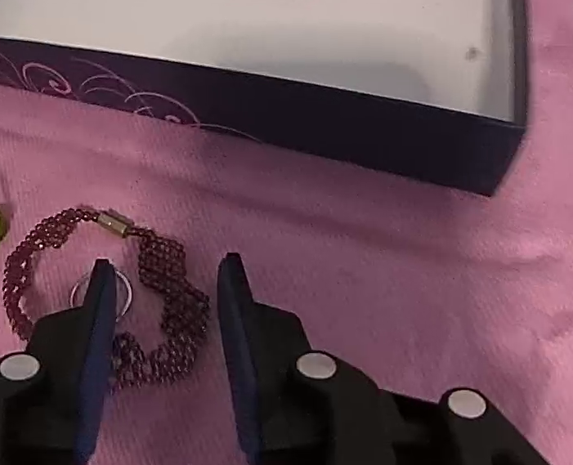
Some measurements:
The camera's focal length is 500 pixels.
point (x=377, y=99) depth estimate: 0.118m
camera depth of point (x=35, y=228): 0.143m
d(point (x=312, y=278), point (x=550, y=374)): 0.070m
